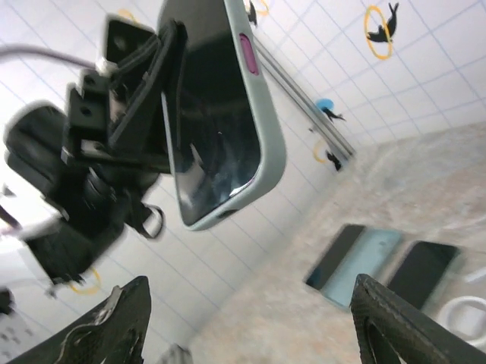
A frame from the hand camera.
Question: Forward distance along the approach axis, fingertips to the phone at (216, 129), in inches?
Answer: Close to 2.0 in.

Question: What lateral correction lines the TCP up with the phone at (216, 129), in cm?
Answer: My estimate is 1.5 cm to the left.

